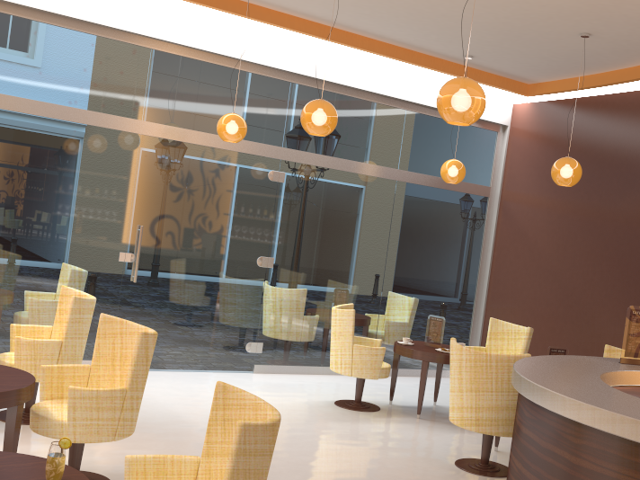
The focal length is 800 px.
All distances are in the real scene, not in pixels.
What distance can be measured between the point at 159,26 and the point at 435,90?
3597mm

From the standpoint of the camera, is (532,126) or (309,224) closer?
(309,224)

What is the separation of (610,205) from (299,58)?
3.97 m

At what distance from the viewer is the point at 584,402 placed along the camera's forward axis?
12.3ft

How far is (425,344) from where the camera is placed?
843 centimetres

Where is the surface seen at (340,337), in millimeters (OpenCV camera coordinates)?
(204, 974, 7946)

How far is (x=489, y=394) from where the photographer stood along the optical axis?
239 inches

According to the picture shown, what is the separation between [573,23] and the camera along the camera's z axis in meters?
7.44

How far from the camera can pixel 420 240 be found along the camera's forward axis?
10.3 metres

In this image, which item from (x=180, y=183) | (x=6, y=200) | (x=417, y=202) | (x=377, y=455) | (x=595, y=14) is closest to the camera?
(x=377, y=455)

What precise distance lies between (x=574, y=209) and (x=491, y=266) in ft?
5.31

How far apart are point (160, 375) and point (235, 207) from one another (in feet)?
6.60

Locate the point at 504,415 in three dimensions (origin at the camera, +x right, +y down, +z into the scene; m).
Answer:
(1.43, 1.36, 6.07)

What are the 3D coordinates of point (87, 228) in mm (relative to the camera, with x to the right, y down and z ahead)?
(-2368, -114, 8293)

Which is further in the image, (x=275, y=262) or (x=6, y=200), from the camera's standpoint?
(x=275, y=262)

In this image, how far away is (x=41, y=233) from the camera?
26.5 ft

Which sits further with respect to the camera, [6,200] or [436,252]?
[436,252]

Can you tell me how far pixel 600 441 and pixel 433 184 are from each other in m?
6.86

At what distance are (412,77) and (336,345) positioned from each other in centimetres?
379

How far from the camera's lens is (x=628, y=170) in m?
8.88

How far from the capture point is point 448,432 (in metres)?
7.50

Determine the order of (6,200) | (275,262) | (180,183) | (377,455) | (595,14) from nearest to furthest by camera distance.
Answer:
(377,455) → (595,14) → (6,200) → (180,183) → (275,262)

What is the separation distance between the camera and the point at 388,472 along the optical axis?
600cm
